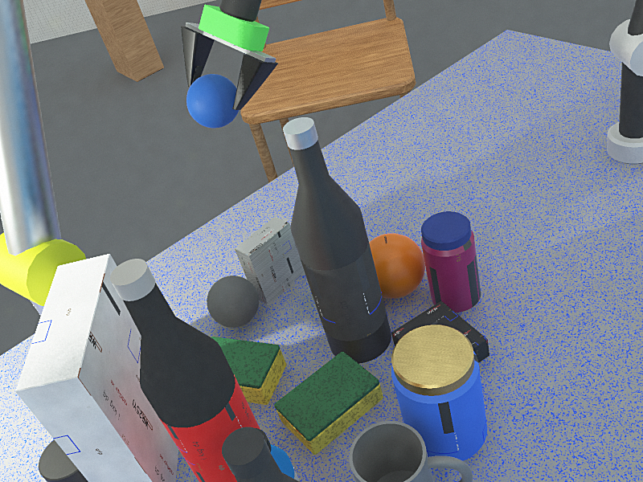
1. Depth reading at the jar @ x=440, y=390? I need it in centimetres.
60.7 cm
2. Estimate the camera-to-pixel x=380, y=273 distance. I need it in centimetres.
82.6 cm
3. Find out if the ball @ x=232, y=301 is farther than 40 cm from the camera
yes
